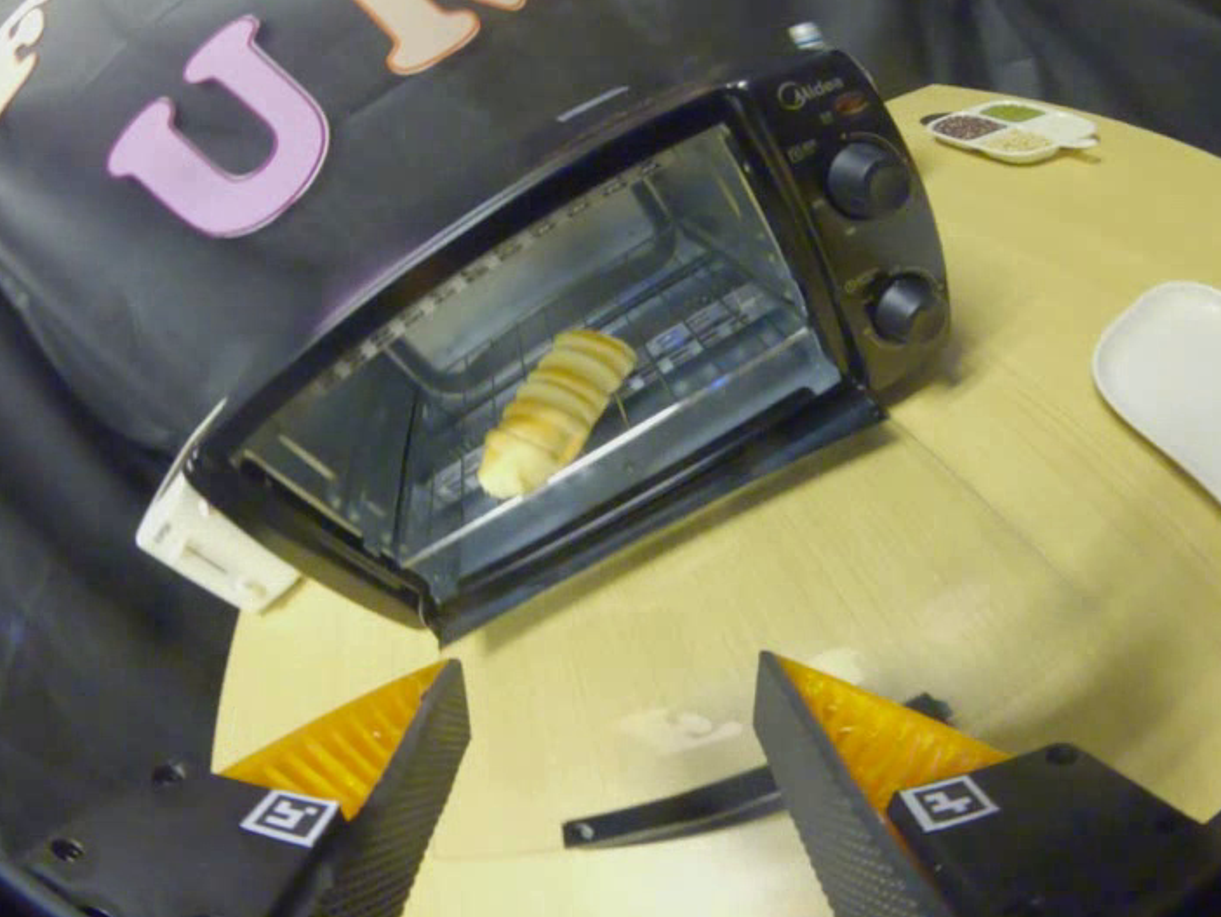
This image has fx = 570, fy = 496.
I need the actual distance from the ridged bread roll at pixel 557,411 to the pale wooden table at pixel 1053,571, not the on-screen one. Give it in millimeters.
Close to 231mm.
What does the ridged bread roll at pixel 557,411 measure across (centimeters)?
Approximately 4cm.
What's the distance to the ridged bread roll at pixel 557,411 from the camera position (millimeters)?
246mm from the camera.
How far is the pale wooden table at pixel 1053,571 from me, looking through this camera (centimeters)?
It's 18cm away.
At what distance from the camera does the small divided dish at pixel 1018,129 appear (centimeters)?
Looks like 37cm.
